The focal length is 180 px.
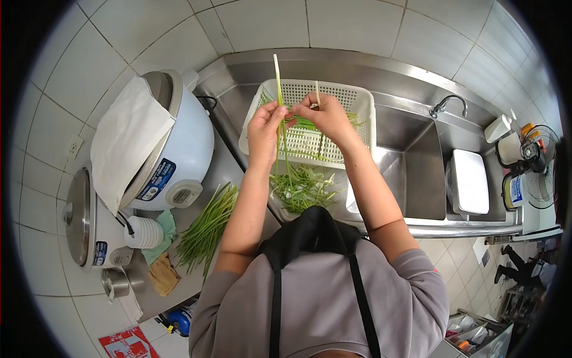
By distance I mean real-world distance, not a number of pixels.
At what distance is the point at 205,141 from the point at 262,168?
300mm

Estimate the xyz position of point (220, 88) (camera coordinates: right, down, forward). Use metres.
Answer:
(-0.310, -0.428, 0.706)

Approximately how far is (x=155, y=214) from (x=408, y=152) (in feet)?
4.160

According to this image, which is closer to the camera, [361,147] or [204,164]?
[361,147]

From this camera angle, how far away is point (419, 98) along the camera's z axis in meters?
0.599

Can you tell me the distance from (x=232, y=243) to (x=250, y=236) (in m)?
0.040

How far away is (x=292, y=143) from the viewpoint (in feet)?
2.049

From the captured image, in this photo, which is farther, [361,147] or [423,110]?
[423,110]

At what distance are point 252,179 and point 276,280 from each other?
17.5cm

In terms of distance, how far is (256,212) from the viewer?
0.342 meters

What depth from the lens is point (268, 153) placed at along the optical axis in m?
0.314

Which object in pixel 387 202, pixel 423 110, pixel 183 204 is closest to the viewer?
pixel 387 202

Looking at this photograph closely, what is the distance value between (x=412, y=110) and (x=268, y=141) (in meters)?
0.674

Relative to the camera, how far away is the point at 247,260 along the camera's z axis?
338 mm

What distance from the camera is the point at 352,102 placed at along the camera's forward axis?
0.577m

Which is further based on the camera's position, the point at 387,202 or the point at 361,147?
the point at 387,202

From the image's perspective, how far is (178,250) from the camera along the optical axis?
1.687ft

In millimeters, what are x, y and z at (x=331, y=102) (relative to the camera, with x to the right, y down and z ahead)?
(69, -131, 271)

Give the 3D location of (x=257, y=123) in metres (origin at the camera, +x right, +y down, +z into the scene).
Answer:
(-0.056, -0.106, 0.312)

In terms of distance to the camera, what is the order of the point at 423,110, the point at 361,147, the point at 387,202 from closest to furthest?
the point at 361,147, the point at 387,202, the point at 423,110

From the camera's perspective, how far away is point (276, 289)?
0.216 m

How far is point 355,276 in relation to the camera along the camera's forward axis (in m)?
0.213

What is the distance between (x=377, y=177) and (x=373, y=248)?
0.432ft
